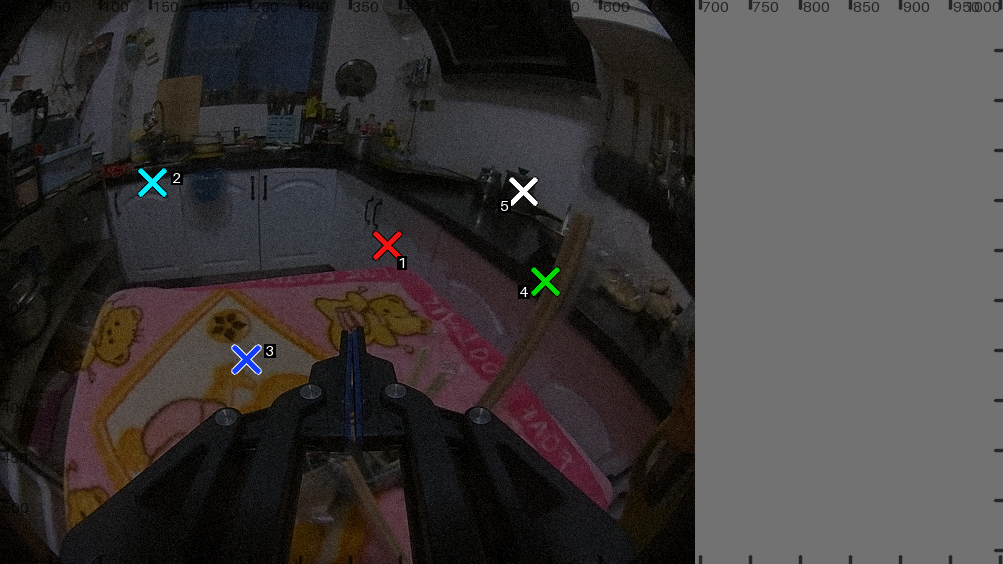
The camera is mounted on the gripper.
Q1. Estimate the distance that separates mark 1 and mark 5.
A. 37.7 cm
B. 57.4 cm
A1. B

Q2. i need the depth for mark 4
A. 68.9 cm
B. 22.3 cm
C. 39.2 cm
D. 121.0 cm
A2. C

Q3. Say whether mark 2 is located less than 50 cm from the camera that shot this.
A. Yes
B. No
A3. B

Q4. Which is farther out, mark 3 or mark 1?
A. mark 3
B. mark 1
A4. B

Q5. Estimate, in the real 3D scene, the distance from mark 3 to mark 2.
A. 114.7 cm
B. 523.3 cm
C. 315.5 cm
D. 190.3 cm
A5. A

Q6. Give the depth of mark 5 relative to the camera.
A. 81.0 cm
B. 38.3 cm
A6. A

